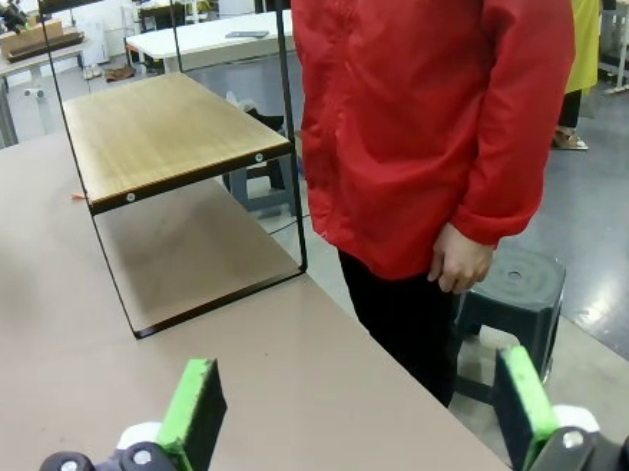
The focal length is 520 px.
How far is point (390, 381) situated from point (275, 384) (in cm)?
10.4

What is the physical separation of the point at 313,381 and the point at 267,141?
238 mm

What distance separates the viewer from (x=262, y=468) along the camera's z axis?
14.95 inches

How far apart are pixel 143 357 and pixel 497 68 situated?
1.578 feet

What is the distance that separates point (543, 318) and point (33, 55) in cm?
238.8

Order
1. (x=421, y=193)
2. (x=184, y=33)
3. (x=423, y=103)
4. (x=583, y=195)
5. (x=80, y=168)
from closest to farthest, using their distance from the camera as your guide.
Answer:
1. (x=80, y=168)
2. (x=423, y=103)
3. (x=421, y=193)
4. (x=184, y=33)
5. (x=583, y=195)

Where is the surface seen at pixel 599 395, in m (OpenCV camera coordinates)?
(0.847, 0.490, 1.330)

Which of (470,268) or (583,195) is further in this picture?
(583,195)

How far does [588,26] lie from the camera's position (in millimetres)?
1990

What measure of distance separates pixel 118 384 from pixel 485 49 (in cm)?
54.7

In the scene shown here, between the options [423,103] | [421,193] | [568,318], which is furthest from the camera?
[568,318]

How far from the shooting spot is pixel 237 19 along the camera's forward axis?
2.323 m

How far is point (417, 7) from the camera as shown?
1.764ft

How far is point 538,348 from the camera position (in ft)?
3.982

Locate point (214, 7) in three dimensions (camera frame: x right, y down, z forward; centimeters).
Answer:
(-117.0, -259.2, 542.8)

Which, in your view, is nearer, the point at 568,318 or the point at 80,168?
the point at 80,168

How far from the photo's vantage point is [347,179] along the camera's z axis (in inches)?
28.33

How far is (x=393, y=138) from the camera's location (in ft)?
2.124

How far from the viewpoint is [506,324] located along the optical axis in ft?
4.028

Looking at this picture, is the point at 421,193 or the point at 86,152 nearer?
the point at 86,152

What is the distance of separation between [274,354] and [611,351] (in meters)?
1.430

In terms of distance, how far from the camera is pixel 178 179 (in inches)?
18.24

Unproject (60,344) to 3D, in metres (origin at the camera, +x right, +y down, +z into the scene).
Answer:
(-0.278, 0.120, 0.510)
